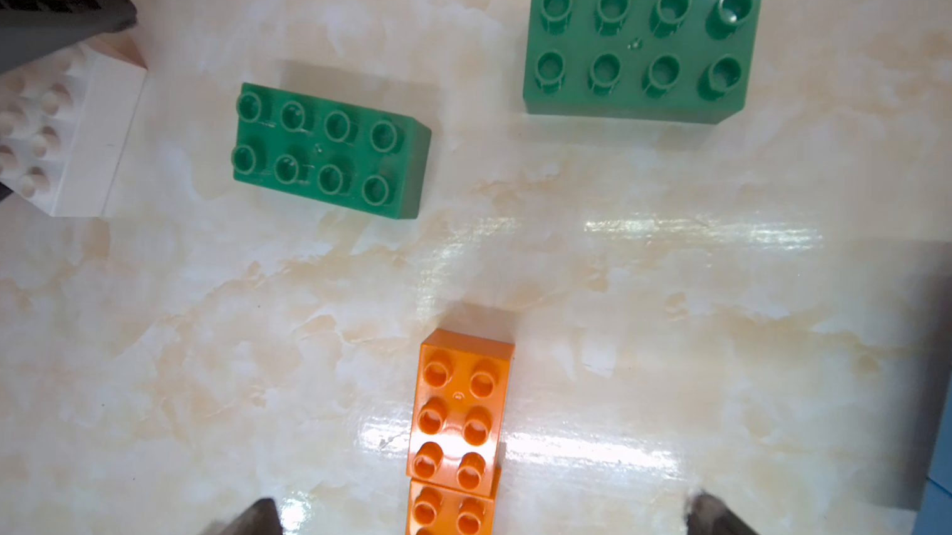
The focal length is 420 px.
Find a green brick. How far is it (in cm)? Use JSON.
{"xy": [633, 49], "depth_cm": 12.5}
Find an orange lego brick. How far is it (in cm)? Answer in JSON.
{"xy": [449, 519], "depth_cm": 15.2}
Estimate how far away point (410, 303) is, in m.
0.166
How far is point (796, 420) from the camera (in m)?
0.147
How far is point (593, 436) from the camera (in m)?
0.160
